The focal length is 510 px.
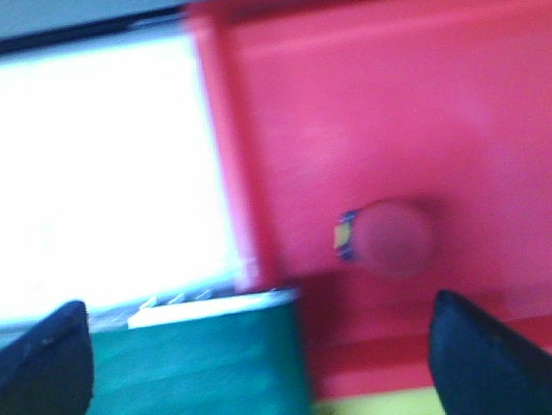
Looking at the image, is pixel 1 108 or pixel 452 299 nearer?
pixel 452 299

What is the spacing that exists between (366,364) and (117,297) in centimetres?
15.4

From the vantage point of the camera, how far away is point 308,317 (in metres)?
0.310

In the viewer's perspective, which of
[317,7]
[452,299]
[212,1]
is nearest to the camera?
[452,299]

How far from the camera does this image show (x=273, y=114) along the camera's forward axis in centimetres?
31.9

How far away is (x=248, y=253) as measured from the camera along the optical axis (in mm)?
287

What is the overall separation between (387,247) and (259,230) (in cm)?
8.6

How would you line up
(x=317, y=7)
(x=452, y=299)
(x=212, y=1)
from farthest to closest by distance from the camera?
(x=317, y=7)
(x=212, y=1)
(x=452, y=299)

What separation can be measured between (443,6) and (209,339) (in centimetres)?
24.1

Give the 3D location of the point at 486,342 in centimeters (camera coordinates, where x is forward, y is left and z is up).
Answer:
(9.3, -3.7, -2.4)

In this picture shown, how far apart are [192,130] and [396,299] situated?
0.531 feet

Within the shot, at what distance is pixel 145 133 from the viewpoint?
32.3 cm

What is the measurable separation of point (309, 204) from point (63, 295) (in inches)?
6.44

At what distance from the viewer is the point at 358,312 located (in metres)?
0.310

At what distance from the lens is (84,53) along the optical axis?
32.7 cm

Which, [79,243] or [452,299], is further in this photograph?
[79,243]

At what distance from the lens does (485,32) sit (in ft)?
1.044

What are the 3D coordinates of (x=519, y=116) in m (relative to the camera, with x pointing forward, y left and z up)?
(0.314, -0.145, 0.055)

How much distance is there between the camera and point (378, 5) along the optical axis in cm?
32.0

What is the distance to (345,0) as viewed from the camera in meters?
0.317

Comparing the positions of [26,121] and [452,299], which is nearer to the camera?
[452,299]

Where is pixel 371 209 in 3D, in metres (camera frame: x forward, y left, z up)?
(0.240, -0.044, -0.001)

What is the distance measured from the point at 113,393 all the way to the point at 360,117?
207 millimetres
